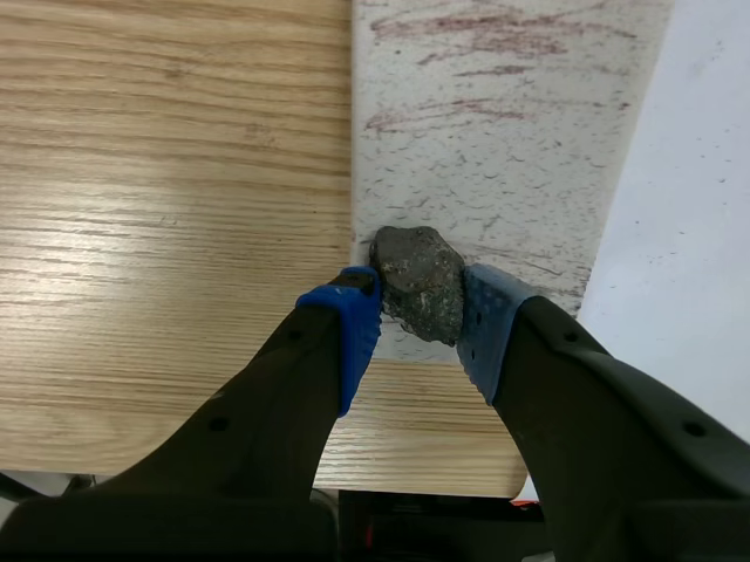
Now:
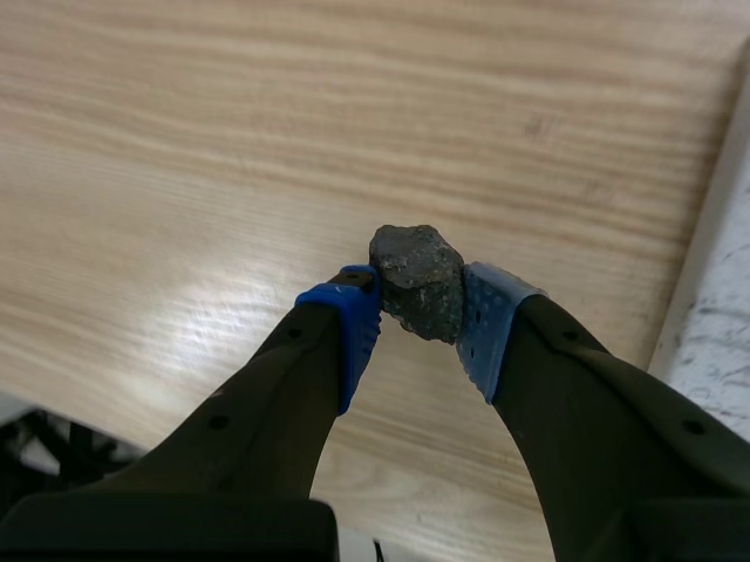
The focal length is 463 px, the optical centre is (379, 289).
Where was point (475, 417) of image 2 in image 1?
[222, 359]
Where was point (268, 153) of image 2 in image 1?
out of view
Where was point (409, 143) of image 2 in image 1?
[47, 100]
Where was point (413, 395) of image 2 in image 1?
[159, 352]
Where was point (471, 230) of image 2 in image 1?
[151, 188]
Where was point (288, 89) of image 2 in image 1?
out of view
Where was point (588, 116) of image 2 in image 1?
[224, 54]
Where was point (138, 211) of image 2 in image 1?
out of view
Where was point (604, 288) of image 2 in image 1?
[292, 226]
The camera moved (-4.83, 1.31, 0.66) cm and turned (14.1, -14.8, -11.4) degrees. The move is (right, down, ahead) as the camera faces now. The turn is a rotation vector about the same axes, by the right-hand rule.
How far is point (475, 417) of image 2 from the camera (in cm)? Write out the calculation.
In image 1: (222, 359)
Lens distortion: small
Without the rotation = (222, 359) rotated by (-14.1, 14.8, 11.4) degrees = (320, 453)
Disparity in x = 320 - 475 = -155 px
Pixels from centre = 320 - 379 = -59 px
Depth = (focal length × move right - pixels from centre × move ahead) / disparity = (463 × (-4.83) - (-59) × 0.66) / (-155) = (-2236.29 - (-38.94)) / (-155) = -2197.35 / (-155) = 14.2 cm
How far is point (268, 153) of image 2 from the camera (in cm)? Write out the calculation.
In image 1: out of view, so can't triangulate
Estimated depth ≈ 14.1 cm
